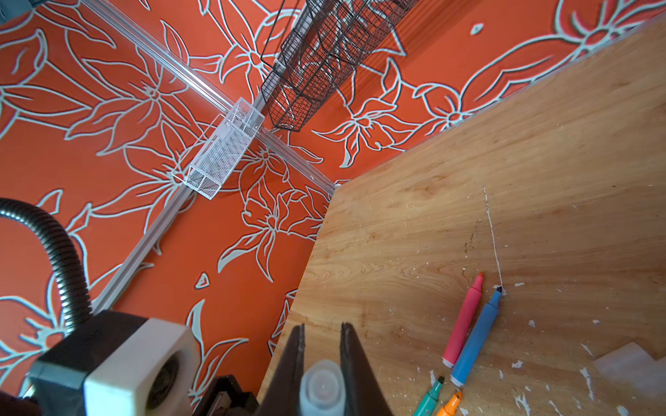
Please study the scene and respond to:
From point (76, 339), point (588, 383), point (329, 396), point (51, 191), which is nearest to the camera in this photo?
point (329, 396)

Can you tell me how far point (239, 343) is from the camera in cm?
66.5

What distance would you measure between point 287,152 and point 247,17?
15.99 inches

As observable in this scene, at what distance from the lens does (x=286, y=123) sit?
2.498 ft

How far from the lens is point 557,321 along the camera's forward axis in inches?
10.31

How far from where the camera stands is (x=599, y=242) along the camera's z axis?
26.7cm

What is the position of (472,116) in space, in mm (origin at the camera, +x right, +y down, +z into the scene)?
(305, -189, 530)

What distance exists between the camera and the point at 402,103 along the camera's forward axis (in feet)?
1.948

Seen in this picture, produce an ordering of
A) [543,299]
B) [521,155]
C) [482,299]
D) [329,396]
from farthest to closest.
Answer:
[521,155] → [482,299] → [543,299] → [329,396]

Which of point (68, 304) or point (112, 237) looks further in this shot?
point (112, 237)

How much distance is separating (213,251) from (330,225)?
363 millimetres

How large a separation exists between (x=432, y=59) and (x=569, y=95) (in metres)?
0.234

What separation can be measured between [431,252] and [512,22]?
0.397 metres

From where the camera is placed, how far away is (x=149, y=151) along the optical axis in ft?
2.088

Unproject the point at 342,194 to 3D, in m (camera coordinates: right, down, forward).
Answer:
(0.033, -0.048, 0.852)

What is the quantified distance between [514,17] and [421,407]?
58.0cm

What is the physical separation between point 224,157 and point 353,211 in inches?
15.35

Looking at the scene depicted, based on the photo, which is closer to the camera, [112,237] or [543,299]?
[543,299]

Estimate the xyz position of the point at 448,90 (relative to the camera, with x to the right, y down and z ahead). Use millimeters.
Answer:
(258, -247, 534)

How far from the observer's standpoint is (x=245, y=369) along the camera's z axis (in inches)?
26.02

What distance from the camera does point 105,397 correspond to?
0.265 ft

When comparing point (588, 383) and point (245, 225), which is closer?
point (588, 383)

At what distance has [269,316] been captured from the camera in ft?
2.398
